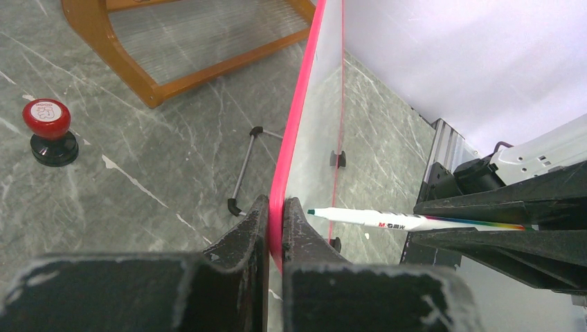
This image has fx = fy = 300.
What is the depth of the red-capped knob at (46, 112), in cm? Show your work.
True span ≈ 3.8 cm
Endpoints: (46, 99), (46, 138)
Apparent span = 138 − 99 = 39 px
Depth = focal length × true span / apparent span = 300 × 3.8 / 39 = 29.2 cm
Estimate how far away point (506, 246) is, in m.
0.142
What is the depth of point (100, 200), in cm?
33.4
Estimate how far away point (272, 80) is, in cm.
57.0
